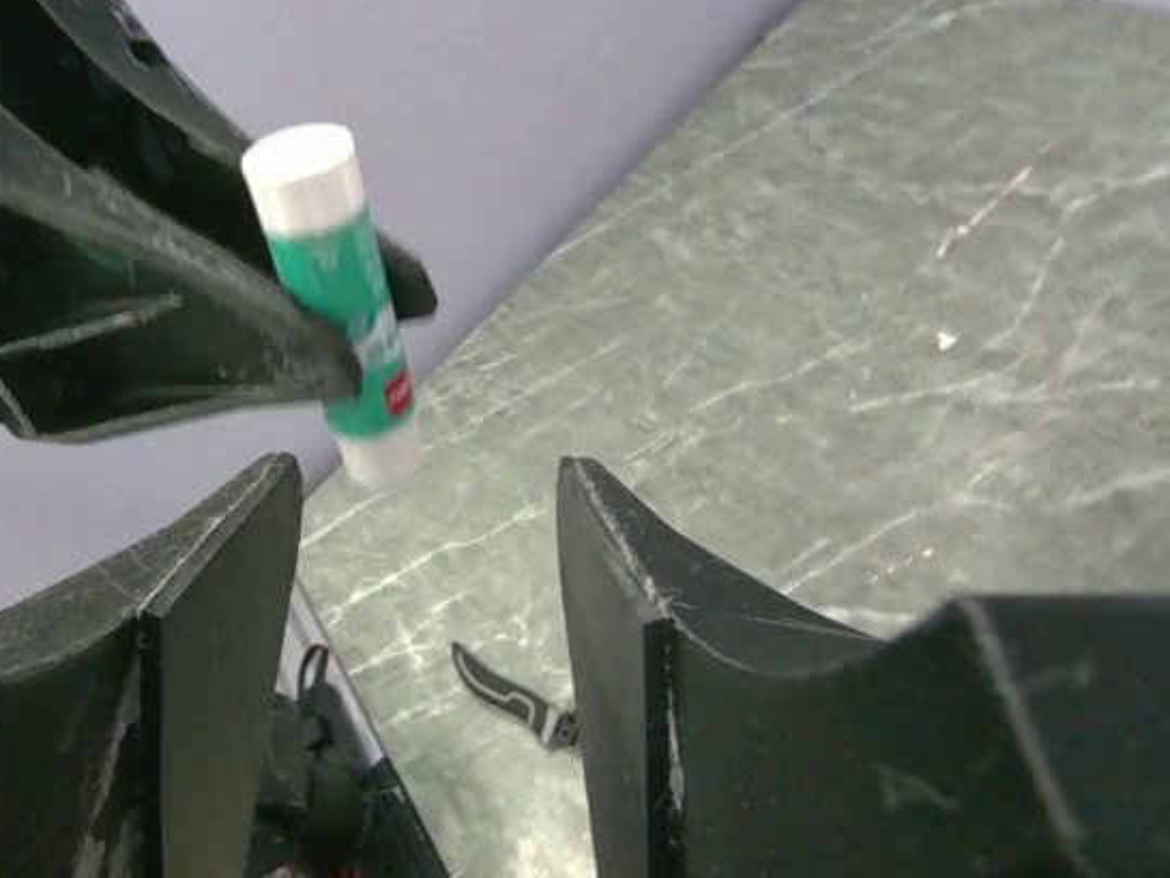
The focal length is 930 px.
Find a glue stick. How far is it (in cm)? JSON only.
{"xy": [299, 164], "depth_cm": 16.0}
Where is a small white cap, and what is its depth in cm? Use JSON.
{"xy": [383, 458], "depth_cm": 19.1}
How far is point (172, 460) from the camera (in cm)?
75.8
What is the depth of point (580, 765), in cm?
53.8
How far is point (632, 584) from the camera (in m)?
0.09
